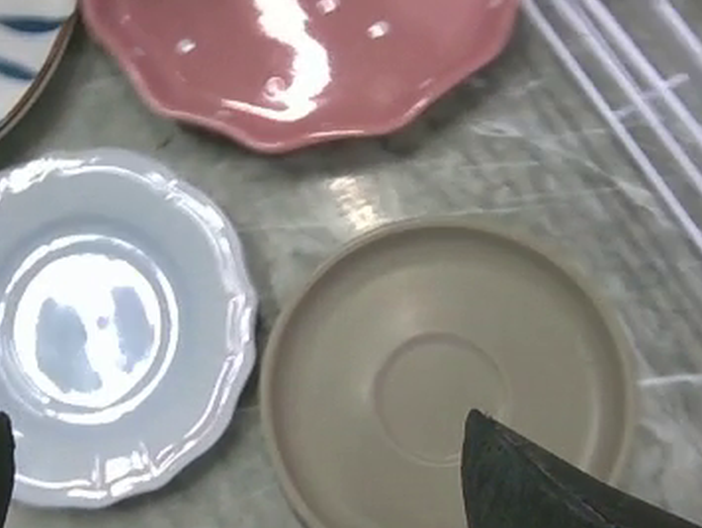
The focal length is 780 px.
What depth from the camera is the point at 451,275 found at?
32.6cm

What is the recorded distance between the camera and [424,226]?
321 millimetres

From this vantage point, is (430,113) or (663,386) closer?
(663,386)

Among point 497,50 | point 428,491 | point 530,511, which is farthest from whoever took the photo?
point 497,50

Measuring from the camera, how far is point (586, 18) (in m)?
0.354

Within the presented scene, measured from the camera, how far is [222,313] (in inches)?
12.24

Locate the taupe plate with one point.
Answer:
(449, 388)

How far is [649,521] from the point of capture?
9.4 centimetres

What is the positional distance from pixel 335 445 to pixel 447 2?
192 millimetres

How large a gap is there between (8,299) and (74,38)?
0.125 m

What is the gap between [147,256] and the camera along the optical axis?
0.323 metres

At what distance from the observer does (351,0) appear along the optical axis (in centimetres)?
34.8

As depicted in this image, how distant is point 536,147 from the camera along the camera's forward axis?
1.122 feet

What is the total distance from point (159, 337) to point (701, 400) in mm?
219

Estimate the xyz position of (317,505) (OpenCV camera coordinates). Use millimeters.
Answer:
(-13, 96, 302)

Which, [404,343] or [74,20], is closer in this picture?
[404,343]

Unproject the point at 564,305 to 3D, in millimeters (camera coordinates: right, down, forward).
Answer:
(84, 17, 319)

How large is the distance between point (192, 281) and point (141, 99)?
0.093 m
